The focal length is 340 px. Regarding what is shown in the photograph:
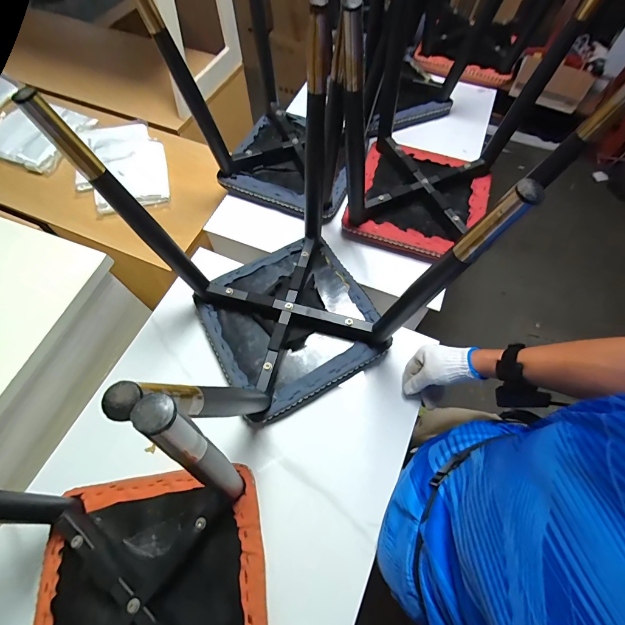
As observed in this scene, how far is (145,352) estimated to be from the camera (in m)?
0.664

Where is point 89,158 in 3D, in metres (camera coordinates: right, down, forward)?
(-0.258, -0.178, 0.396)

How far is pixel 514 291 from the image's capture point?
5.392 feet

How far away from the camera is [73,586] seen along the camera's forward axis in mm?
478

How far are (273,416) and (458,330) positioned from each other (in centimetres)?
137.1

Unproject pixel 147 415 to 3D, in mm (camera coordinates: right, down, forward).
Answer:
(-93, 58, 195)

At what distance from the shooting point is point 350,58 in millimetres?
429

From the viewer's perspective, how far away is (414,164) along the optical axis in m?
0.777

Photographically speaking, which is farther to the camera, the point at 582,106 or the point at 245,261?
the point at 582,106

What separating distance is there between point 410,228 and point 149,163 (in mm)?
698

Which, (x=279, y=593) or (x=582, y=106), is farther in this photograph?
(x=582, y=106)

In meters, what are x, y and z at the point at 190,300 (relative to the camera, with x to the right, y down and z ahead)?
(-0.247, -0.026, 0.697)

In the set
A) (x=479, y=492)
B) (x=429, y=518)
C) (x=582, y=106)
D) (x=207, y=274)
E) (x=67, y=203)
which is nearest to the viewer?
(x=479, y=492)

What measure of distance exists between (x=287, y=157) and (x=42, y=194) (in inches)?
25.42

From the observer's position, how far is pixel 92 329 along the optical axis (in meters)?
0.644

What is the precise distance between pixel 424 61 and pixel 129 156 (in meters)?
0.909

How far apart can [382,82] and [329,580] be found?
99.4 cm

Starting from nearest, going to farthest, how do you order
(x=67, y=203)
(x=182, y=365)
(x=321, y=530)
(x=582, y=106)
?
(x=321, y=530)
(x=182, y=365)
(x=67, y=203)
(x=582, y=106)

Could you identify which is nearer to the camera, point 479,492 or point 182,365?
point 479,492

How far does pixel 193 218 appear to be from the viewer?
33.29 inches

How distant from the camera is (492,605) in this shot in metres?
0.262

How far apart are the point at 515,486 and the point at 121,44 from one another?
1.766 m

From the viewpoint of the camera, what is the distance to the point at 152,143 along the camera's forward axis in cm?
94.1
